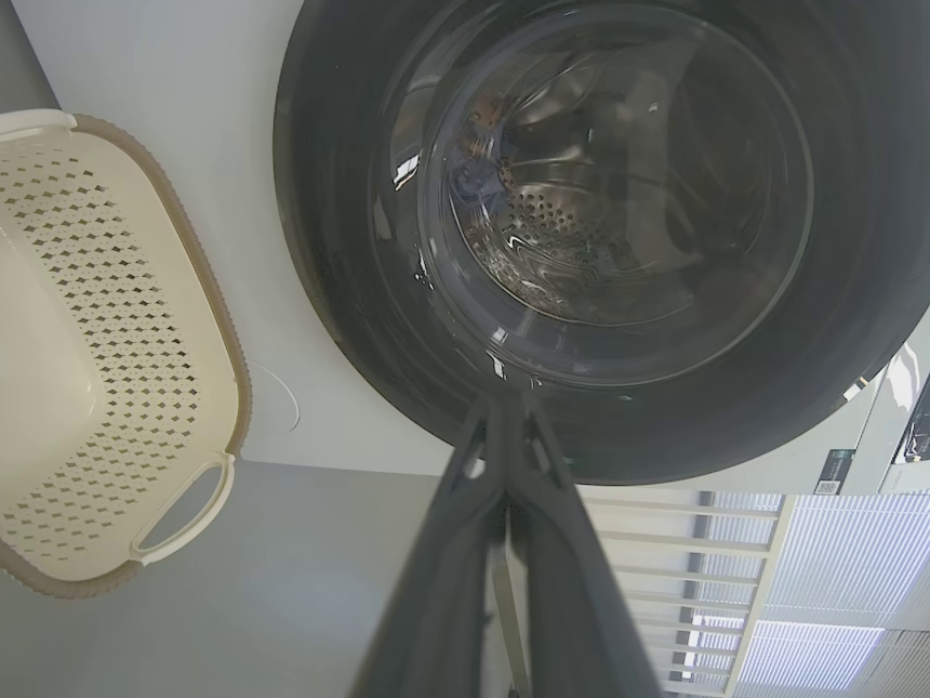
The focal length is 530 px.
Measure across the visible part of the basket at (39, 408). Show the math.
True size: about 28.3 cm
Endpoints: (39, 110), (39, 591)
Size in the image = 591 - 110 = 481 px
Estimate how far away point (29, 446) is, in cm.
40.9
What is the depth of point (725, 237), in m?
0.397
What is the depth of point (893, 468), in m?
0.480
